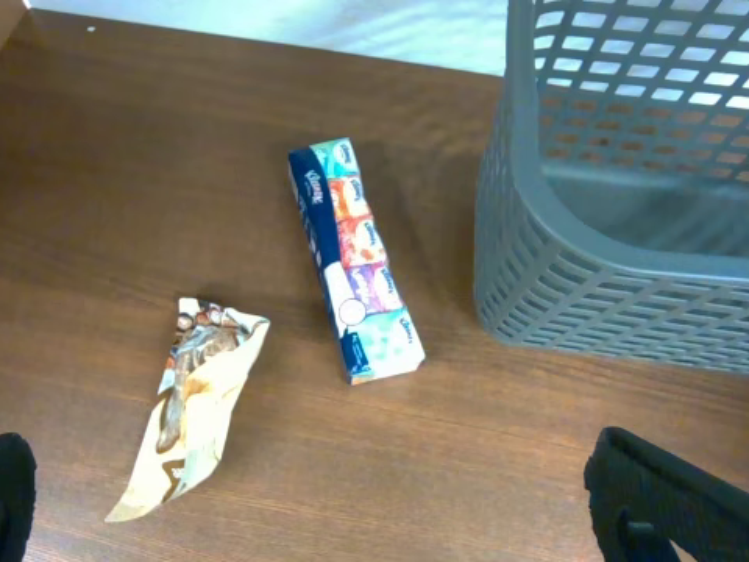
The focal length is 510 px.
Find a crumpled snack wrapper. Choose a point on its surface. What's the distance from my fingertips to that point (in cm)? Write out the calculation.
Where the fingertips would meet: at (330, 461), depth ≈ 9.5 cm
Crumpled snack wrapper: at (198, 405), depth ≈ 44.5 cm
Forward = object depth - fingertip depth = 44.5 - 9.5 = 35.0 cm
Right of the fingertips ≈ -12.0 cm
Down from the fingertips ≈ 7.4 cm
Distance = √(forward² + right² + down²) = √(35.0² + (-12.0)² + 7.4²) = 37.7 cm
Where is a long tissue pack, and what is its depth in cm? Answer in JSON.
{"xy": [354, 258], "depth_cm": 51.0}
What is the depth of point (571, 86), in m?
0.50
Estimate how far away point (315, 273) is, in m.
0.57
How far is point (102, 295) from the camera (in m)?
0.55
